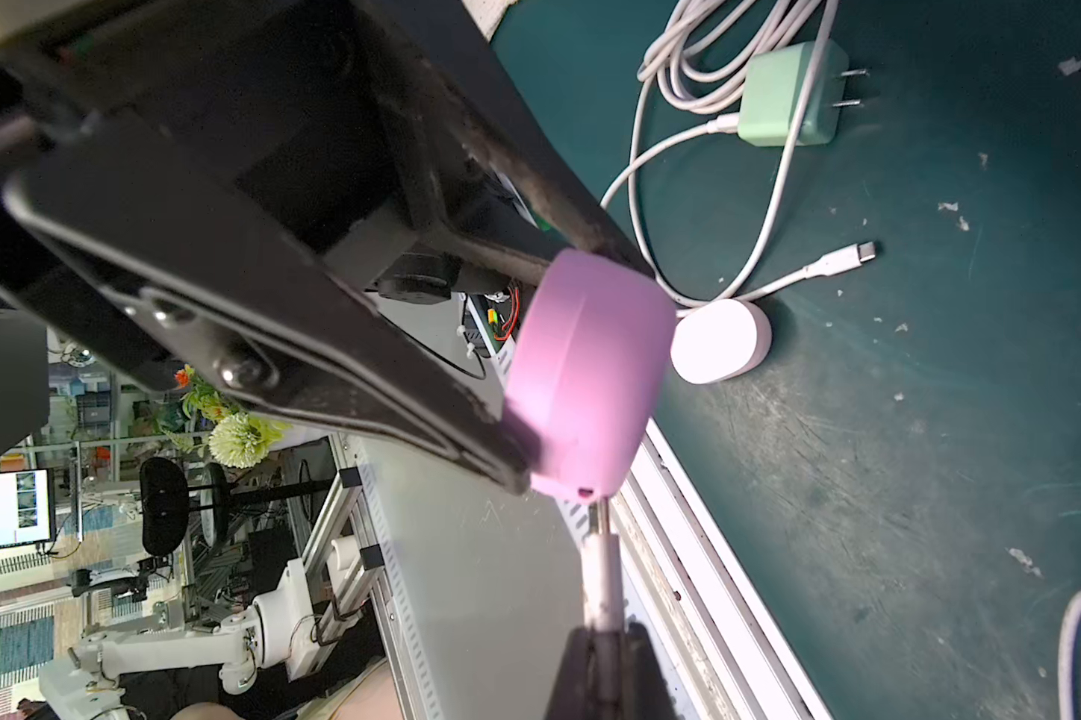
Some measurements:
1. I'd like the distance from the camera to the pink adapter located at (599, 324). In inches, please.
3.3 in
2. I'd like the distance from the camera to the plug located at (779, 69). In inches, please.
10.2 in
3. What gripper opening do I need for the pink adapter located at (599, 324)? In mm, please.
26 mm
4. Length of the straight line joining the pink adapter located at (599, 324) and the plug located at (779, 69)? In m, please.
0.242 m
